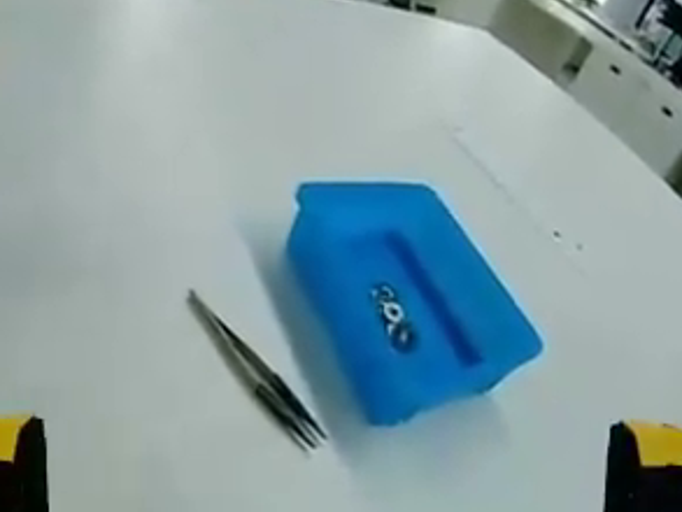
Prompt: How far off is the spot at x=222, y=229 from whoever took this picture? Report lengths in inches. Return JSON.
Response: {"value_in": 13.8}

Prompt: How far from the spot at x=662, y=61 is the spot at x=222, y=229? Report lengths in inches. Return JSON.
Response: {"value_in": 211.8}

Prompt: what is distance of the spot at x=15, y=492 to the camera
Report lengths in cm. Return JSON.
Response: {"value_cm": 7.0}

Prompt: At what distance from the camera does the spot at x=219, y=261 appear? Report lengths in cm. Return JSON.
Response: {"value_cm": 32.8}

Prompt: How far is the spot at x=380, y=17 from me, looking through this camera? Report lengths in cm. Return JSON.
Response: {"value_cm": 91.4}

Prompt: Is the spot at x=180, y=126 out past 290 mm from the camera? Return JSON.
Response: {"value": true}

